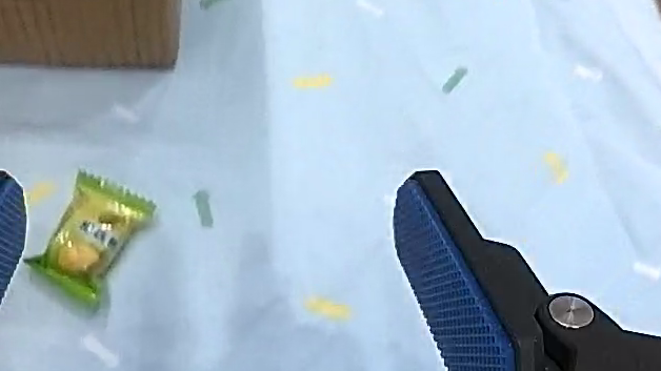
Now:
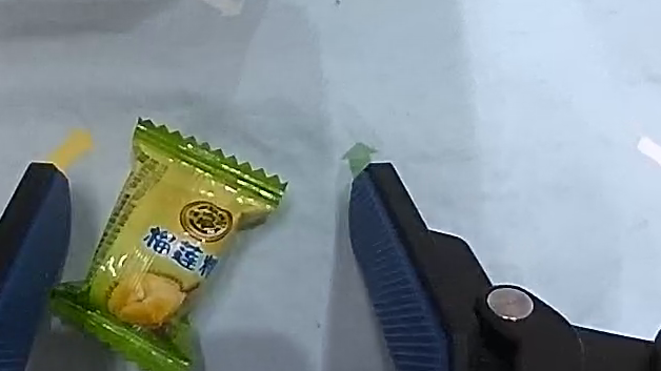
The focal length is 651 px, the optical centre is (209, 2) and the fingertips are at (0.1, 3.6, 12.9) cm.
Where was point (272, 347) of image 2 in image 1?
[147, 298]
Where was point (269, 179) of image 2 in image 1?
[148, 204]
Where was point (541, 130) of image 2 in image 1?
[315, 185]
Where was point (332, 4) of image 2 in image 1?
[192, 116]
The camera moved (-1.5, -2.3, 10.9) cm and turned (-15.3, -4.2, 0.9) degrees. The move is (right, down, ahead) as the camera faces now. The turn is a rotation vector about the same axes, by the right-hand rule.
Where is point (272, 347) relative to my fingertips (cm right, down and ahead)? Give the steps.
Match in image 1: (147, 298)
Lens distortion: significant, but it mostly cancels in the depth
Without the rotation = (147, 298) rotated by (15.3, 4.2, -0.9) degrees = (201, 107)
Disparity in y = 107 - 347 = -240 px
Pixels from centre = 107 - 2 = 105 px
Depth = (focal length * move down - pixels from centre * move ahead) / disparity = (651 * (-2.3) - 105 * 10.9) / (-240) = (-1497.3 - 1144.5) / (-240) = -2641.8 / (-240) = 11.0 cm
Right of the camera ≈ 1.2 cm
Down from the camera ≈ 6.5 cm
From the fingertips = (right, down, depth) - fingertips = (1.2, 6.5, 11.0) - (0.1, 3.6, 12.9) = (1.1, 2.9, -1.9) cm
Would the fingertips close on that exact spot? no
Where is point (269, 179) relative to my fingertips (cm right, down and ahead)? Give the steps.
Match in image 1: (148, 204)
Lens distortion: small
Without the rotation = (148, 204) rotated by (15.3, 4.2, -0.9) degrees = (200, 24)
Disparity in y = 24 - 179 = -155 px
Pixels from centre = 24 - 2 = 22 px
Depth = (focal length * move down - pixels from centre * move ahead) / disparity = (651 * (-2.3) - 22 * 10.9) / (-155) = (-1497.3 - 239.8) / (-155) = -1737.1 / (-155) = 11.2 cm
Right of the camera = (x - centre x) * depth / focal length = (269 - 209) * 11.2 / 651 = 1.0 cm
Down from the camera = (y - centre y) * depth / focal length = (179 - 2) * 11.2 / 651 = 3.0 cm
From the fingertips = (right, down, depth) - fingertips = (1.0, 3.0, 11.2) - (0.1, 3.6, 12.9) = (0.9, -0.6, -1.7) cm
Would the fingertips close on that exact spot? yes
